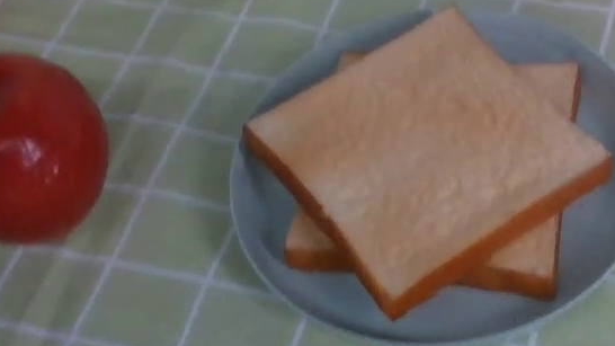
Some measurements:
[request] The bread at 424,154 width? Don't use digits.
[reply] Eleven centimetres.
